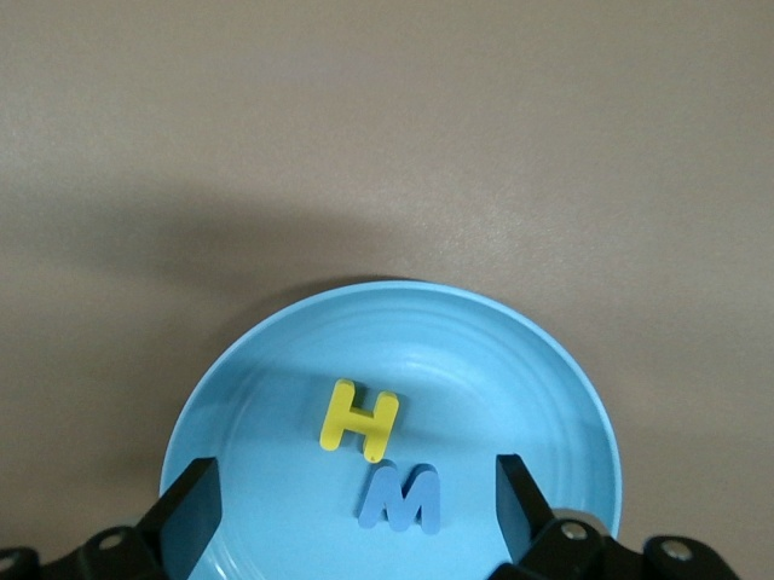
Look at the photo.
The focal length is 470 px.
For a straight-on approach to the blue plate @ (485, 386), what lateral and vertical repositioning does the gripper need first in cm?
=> Right: 5.5 cm, then up: 1.1 cm.
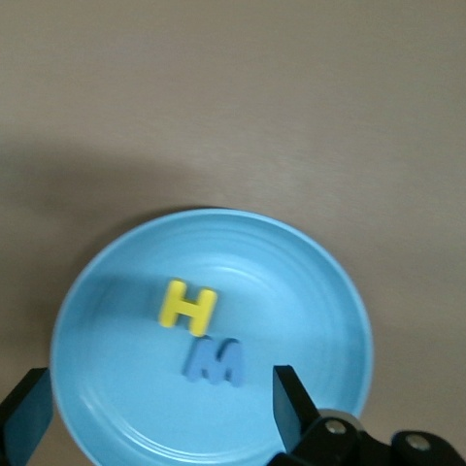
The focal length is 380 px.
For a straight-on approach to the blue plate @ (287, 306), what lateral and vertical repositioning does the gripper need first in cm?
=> Right: 7.7 cm, then up: 0.3 cm.
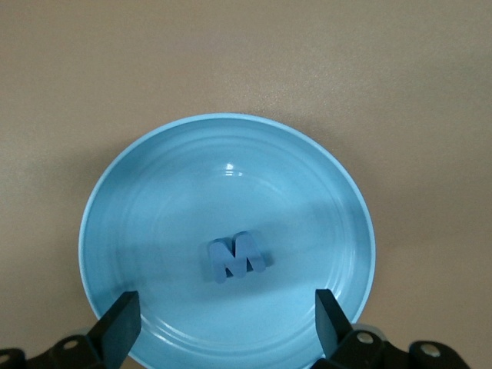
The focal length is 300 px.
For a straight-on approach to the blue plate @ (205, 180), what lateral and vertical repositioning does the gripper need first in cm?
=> Left: 1.8 cm, then up: 5.8 cm.
